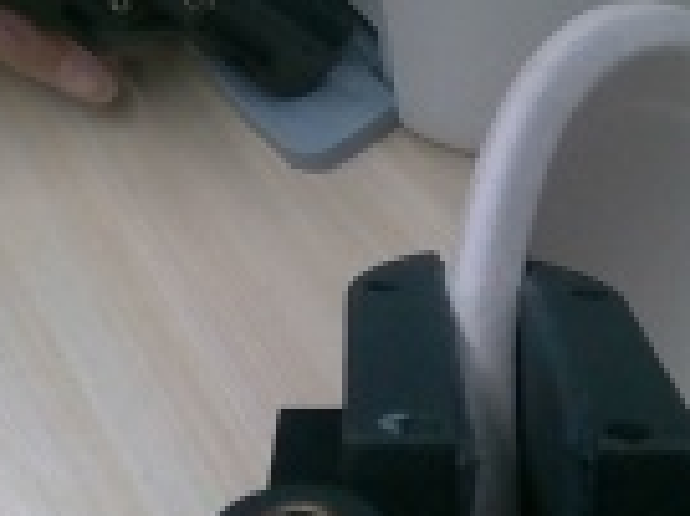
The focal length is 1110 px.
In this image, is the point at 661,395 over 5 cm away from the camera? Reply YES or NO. YES
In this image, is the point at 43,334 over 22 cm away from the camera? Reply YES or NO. YES
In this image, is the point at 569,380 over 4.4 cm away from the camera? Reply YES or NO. YES
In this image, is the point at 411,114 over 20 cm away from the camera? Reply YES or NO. YES
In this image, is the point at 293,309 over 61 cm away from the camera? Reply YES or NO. NO
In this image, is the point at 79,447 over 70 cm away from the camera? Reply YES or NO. NO
